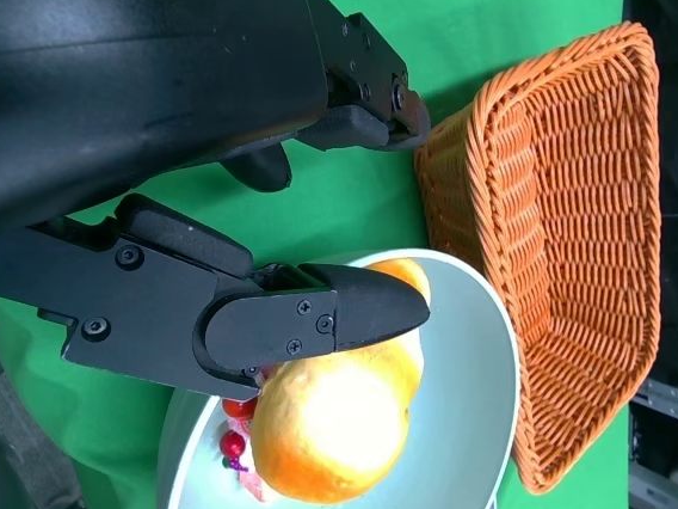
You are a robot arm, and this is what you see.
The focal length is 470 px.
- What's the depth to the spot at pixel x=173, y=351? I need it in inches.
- About 4.2in
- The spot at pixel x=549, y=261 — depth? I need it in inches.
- About 16.6in
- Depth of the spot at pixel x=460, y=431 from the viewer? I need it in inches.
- About 12.6in
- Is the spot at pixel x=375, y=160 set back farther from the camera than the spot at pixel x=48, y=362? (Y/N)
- Y
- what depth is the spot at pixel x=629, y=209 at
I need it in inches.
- About 14.6in
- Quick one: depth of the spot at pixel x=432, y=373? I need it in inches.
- About 12.7in
